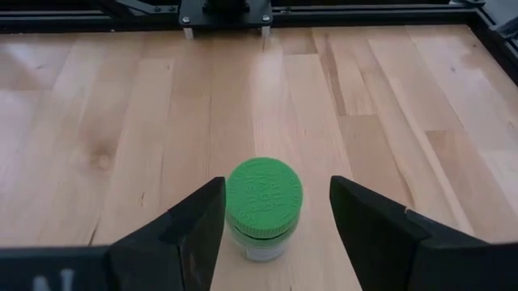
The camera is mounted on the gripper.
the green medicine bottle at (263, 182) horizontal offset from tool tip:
left by 0.8 centimetres
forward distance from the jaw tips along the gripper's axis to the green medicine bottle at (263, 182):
4.1 centimetres
